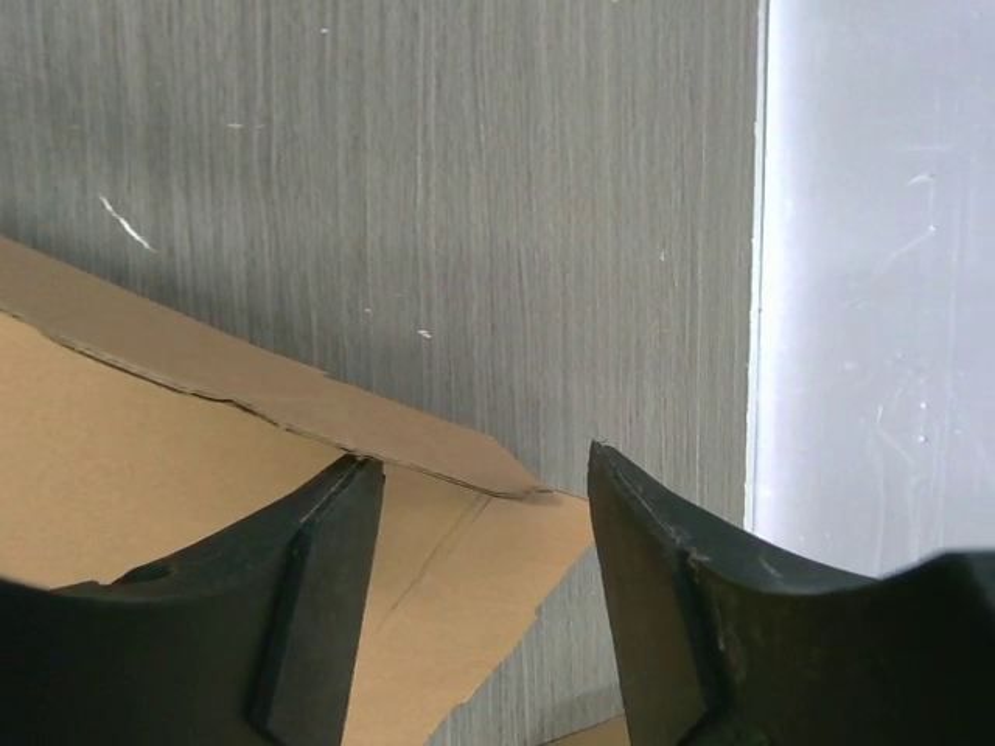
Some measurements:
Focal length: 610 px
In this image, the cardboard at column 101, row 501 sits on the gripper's left.
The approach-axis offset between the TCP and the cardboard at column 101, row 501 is 22 mm.
